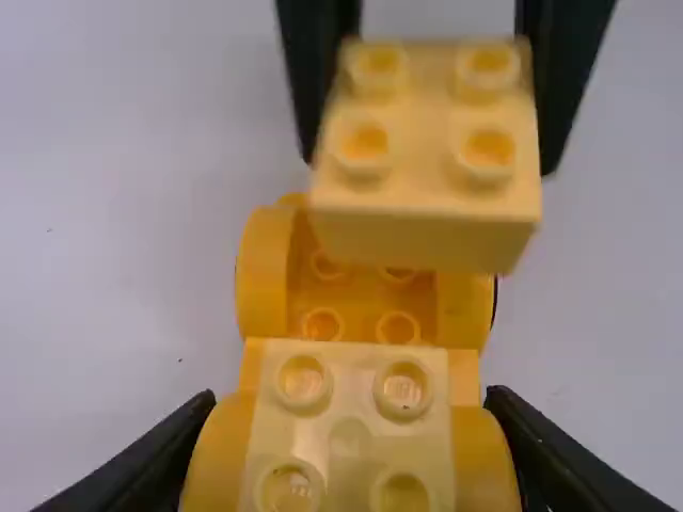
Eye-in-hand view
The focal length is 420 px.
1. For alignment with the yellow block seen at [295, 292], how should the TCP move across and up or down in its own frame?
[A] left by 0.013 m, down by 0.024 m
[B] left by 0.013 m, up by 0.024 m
[B]
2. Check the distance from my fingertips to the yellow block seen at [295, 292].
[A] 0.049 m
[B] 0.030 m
[B]
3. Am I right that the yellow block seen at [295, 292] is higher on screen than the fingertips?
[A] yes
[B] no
[A]
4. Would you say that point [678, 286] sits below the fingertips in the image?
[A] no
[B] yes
[A]
